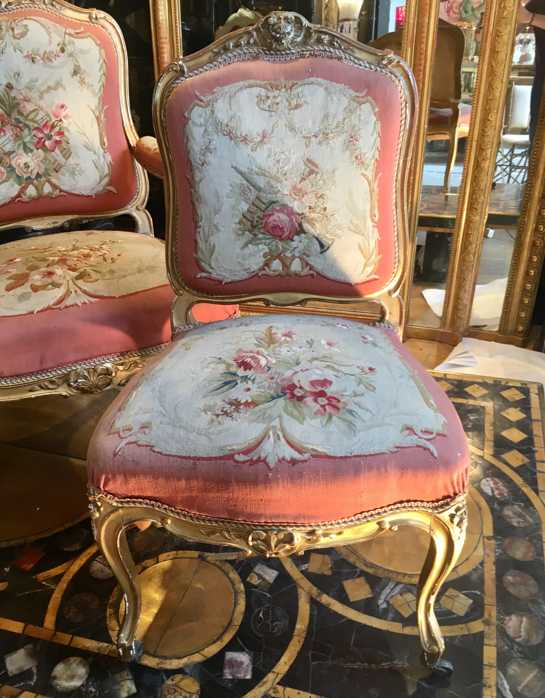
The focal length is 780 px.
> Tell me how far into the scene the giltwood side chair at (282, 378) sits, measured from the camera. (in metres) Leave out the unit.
1.077
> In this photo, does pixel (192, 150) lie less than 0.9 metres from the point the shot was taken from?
no
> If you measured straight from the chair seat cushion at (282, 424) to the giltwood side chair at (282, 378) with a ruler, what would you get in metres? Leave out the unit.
0.090
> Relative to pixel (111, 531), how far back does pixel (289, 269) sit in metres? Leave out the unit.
0.208
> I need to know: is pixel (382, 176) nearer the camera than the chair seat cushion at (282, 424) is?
no
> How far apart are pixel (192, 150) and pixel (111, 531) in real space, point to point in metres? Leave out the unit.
0.591
